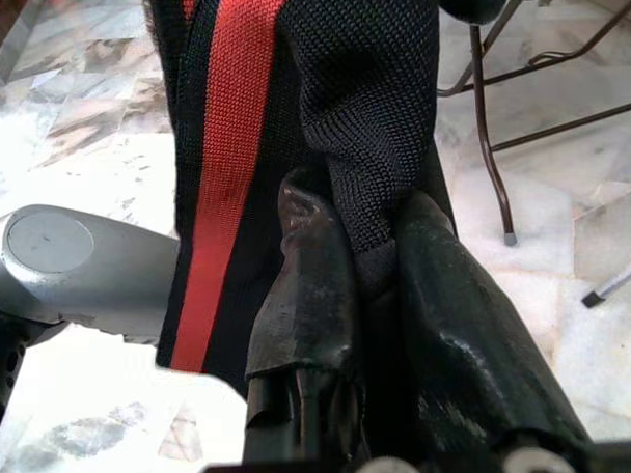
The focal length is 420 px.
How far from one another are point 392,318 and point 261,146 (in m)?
0.05

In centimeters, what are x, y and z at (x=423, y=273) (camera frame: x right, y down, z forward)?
(1.6, 0.5, 6.1)

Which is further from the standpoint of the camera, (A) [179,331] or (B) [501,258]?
(B) [501,258]

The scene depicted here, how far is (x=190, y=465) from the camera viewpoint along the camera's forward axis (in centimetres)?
81.8

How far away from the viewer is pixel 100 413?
0.90m

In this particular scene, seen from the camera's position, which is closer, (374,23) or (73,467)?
(374,23)

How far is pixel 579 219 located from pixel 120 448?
1121 mm

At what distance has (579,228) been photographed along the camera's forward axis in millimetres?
956

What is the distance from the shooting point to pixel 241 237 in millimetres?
120

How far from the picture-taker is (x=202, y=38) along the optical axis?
8.4cm

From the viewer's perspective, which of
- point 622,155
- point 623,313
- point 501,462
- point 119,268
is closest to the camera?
point 501,462

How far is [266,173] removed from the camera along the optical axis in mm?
104

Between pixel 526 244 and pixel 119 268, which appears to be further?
pixel 526 244

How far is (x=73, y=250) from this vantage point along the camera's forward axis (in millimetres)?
251

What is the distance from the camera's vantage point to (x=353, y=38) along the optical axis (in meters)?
0.07

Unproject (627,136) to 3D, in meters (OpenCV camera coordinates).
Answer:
(0.847, -0.272, 1.121)

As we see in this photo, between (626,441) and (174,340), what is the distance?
0.14 m

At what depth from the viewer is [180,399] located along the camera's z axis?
0.89 metres

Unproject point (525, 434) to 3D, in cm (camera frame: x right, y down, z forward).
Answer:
(3.2, 3.0, 6.3)

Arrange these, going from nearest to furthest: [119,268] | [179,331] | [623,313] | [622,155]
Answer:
[179,331] < [119,268] < [623,313] < [622,155]

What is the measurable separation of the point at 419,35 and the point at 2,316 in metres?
0.27

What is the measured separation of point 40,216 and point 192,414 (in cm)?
72.9

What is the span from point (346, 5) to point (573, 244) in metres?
1.04
